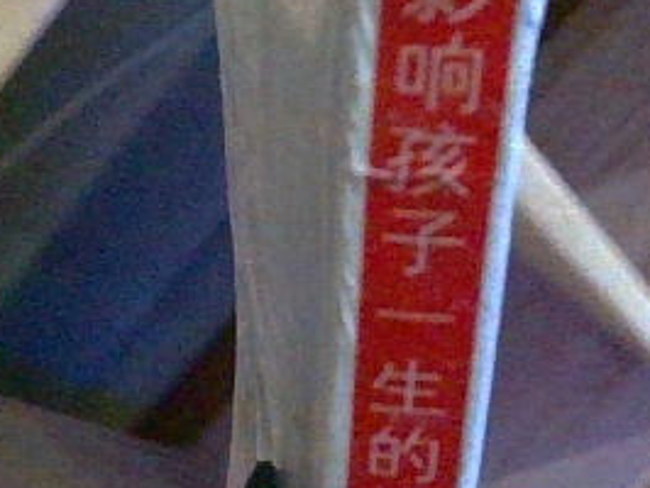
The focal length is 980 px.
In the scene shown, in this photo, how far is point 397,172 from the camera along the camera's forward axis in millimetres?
57

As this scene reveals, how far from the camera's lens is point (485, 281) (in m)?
0.059

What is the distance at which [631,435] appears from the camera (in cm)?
69.2

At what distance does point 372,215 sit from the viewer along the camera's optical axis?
0.191 feet

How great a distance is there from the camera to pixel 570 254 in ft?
1.457

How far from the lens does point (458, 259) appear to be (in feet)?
0.191

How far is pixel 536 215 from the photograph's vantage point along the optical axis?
0.406 m

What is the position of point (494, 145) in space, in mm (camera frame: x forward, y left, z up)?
(57, -9, 6)

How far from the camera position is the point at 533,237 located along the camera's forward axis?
0.450m

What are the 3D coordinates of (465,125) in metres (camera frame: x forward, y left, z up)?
(0.056, -0.008, 0.007)

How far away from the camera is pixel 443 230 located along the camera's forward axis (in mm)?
58

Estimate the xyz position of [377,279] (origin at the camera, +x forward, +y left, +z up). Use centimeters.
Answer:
(5.9, -0.3, -0.2)
